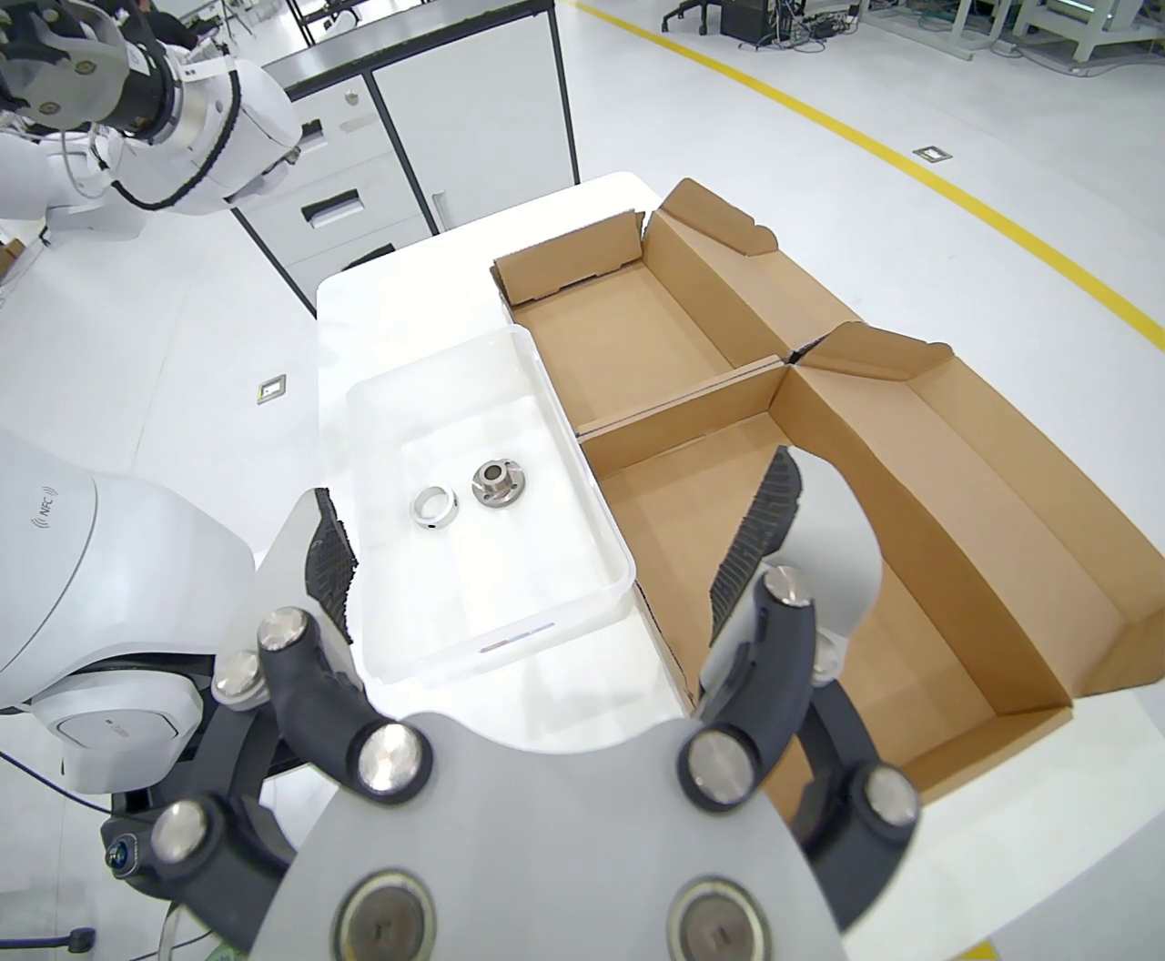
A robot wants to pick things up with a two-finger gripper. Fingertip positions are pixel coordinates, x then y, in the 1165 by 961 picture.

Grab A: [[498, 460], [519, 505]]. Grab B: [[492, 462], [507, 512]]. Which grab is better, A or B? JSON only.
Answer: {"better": "A", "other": "blocked"}

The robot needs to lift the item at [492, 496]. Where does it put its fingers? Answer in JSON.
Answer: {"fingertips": [[474, 463], [531, 500]]}

